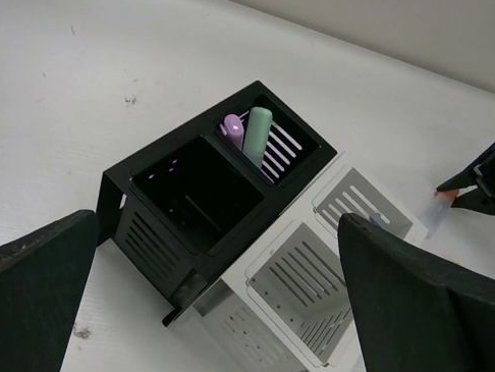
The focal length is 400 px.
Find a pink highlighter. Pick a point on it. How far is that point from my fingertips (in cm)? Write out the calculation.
Where the fingertips would meet: at (215, 219), depth ≈ 14.9 cm
Pink highlighter: at (232, 126), depth ≈ 33.3 cm
Ahead = object depth − fingertip depth = 33.3 − 14.9 = 18.4 cm
Right of the fingertips ≈ 0.8 cm
Down from the fingertips ≈ -5.6 cm
Total distance = √(ahead² + right² + down²) = √(18.4² + 0.8² + (-5.6)²) = 19.2 cm
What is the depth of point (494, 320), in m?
0.061
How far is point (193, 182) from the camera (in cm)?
36.7
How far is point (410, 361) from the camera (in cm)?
9.0
